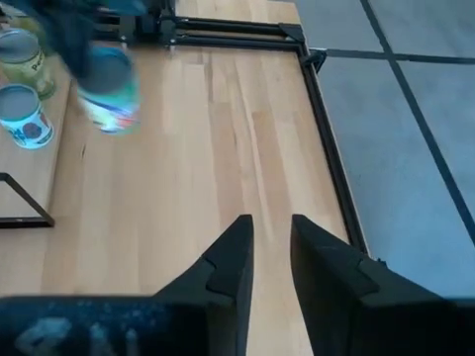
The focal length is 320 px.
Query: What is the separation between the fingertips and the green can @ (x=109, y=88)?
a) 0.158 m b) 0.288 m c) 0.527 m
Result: b)
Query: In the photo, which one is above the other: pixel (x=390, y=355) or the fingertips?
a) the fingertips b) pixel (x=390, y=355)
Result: a)
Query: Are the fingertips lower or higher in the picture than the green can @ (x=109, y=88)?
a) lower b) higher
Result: a)
